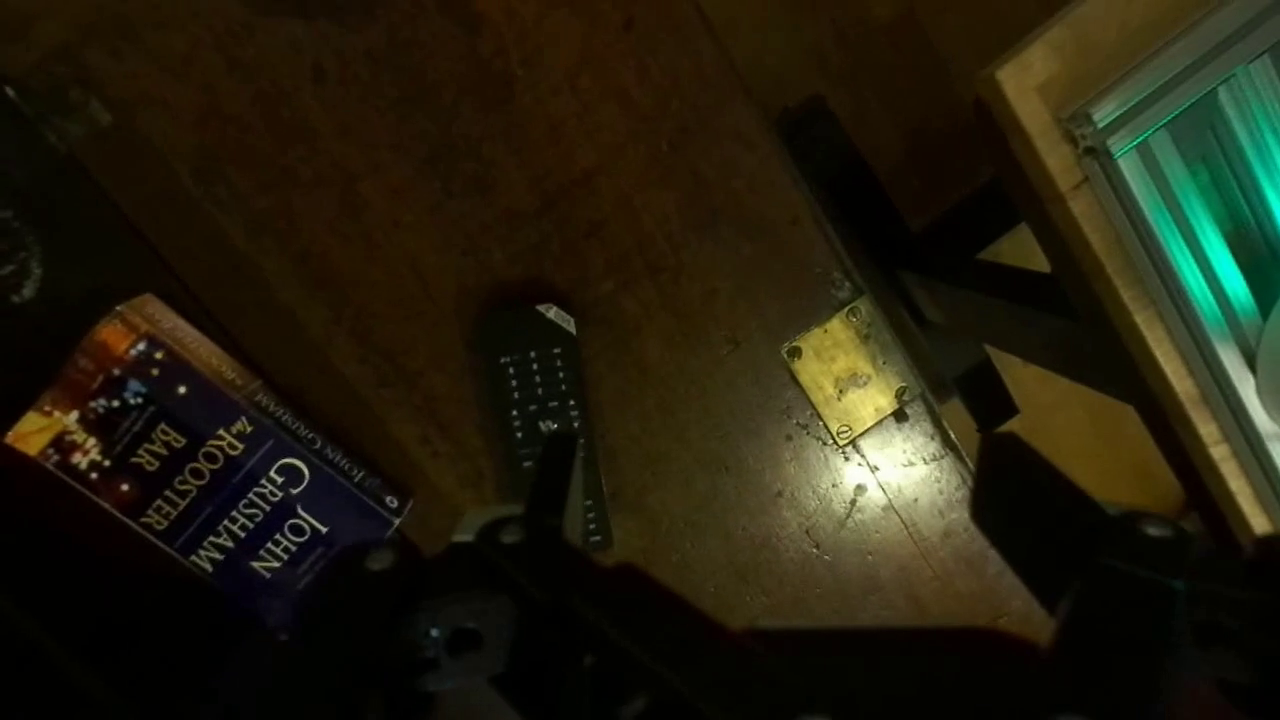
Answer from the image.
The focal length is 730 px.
the brass plate near [850, 373] how wide
[1] 6.6 centimetres
[2] 13.9 centimetres
[1] 6.6 centimetres

How far does the brass plate near [850, 373] lie from the point of view of this shot?
[1] 31.0 centimetres
[2] 47.3 centimetres
[3] 20.4 centimetres
[4] 72.0 centimetres
[2] 47.3 centimetres

Along the viewing direction, how far away is the book near [215, 461]?
[1] 21.5 centimetres
[2] 41.7 centimetres
[2] 41.7 centimetres

